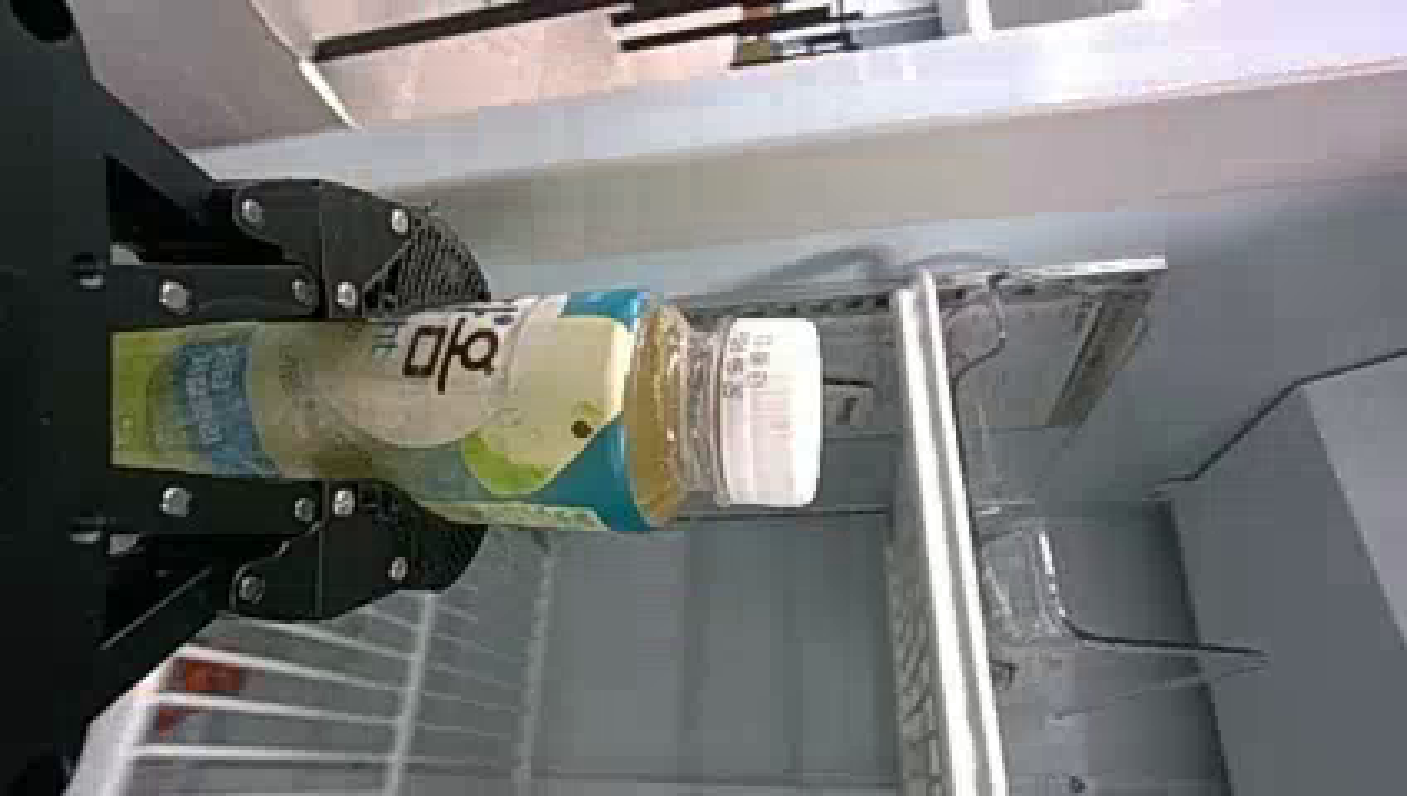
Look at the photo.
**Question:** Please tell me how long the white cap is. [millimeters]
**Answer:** 37 mm

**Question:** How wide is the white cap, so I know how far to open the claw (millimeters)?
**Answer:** 20 mm

